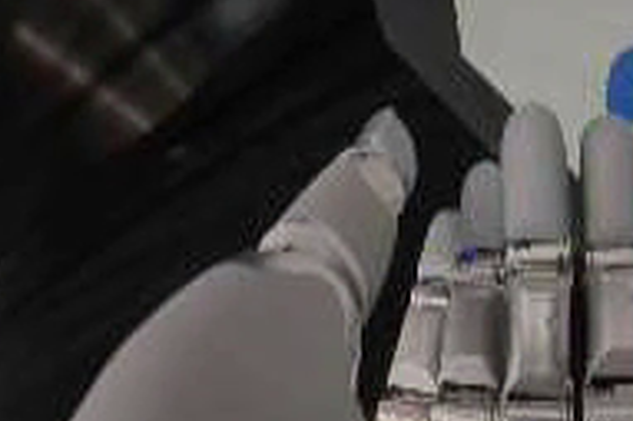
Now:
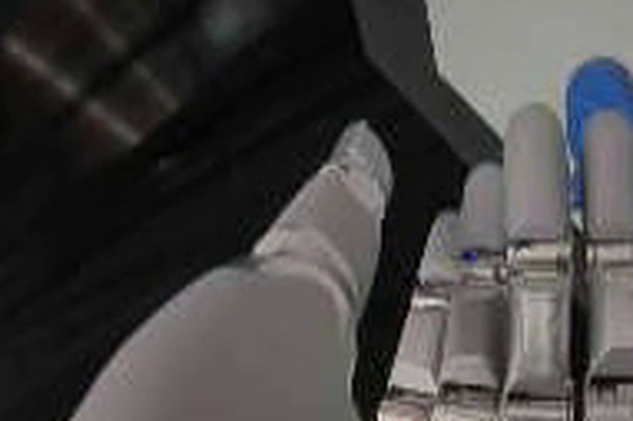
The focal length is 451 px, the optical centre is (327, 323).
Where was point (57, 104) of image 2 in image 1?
[68, 91]
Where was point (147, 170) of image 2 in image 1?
[157, 158]
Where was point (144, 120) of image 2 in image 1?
[155, 107]
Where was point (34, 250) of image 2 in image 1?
[45, 239]
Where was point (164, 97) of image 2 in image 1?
[175, 84]
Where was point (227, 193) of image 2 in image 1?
[240, 182]
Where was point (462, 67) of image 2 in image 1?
[489, 54]
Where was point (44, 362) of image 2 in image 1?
[55, 352]
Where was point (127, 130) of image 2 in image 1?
[138, 117]
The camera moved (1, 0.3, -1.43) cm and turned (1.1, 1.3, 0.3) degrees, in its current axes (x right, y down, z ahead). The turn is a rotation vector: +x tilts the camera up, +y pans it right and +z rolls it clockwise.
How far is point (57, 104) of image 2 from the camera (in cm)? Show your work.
In image 1: (68, 91)
Lens distortion: too large to triangulate
Depth ~ 97.8 cm
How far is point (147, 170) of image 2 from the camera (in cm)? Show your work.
In image 1: (157, 158)
Lens distortion: too large to triangulate
Depth ~ 120.8 cm
